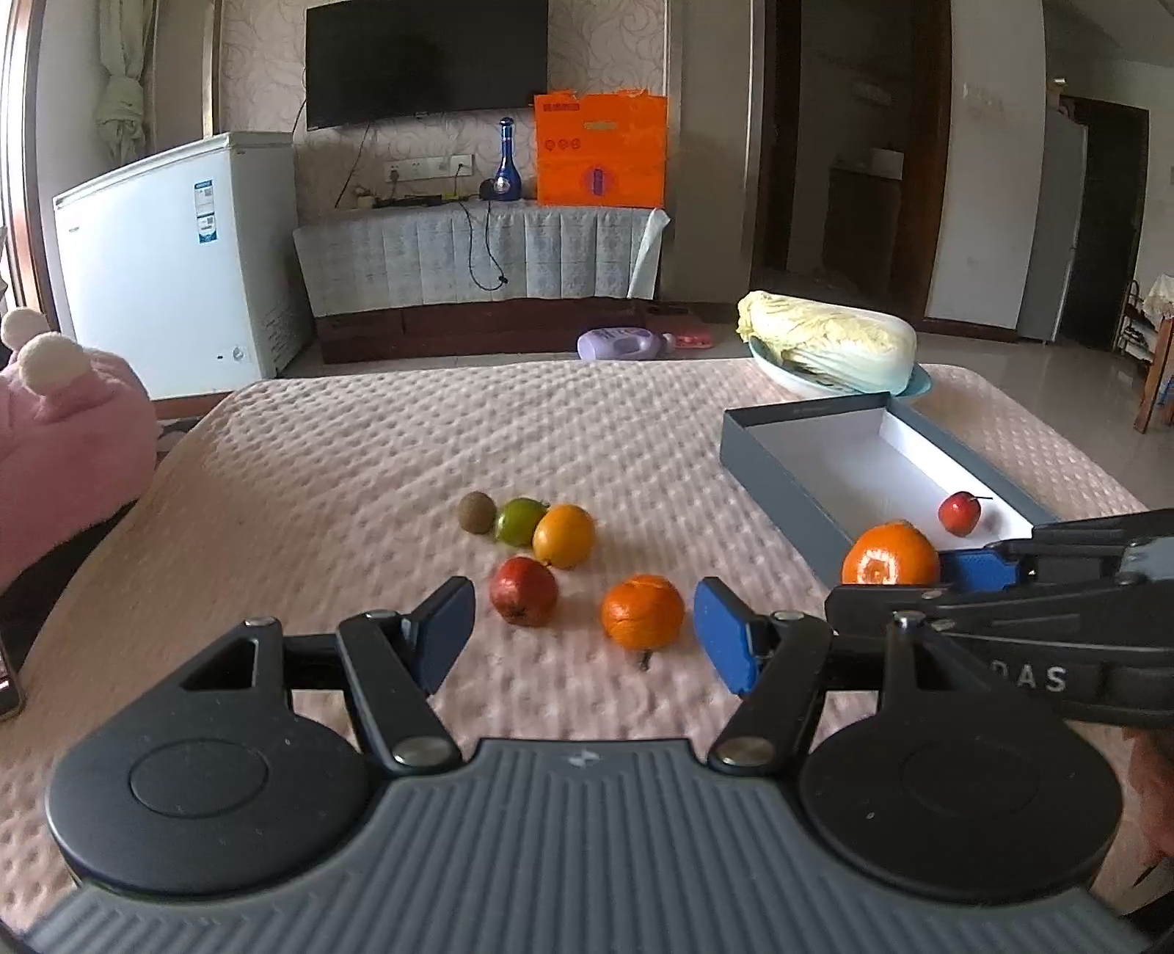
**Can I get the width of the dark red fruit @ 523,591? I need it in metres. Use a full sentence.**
To fit around the dark red fruit @ 523,591, the fingers should spread 0.035 metres.

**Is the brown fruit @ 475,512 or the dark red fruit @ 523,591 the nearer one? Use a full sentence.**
In this photo, of the brown fruit @ 475,512 and the dark red fruit @ 523,591, the one closer to the camera is the dark red fruit.

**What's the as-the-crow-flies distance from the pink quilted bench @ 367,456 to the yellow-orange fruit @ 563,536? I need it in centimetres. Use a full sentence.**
From the pink quilted bench @ 367,456 to the yellow-orange fruit @ 563,536 it is 19.8 centimetres.

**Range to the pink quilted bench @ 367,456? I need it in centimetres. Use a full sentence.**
Seen from the camera, the pink quilted bench @ 367,456 lies at a depth of 40.8 centimetres.

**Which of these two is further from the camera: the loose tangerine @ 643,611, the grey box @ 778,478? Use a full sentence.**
Between the loose tangerine @ 643,611 and the grey box @ 778,478, the object deeper in the scene is the grey box.

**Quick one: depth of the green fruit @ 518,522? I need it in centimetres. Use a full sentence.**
The depth of the green fruit @ 518,522 is 31.3 centimetres.

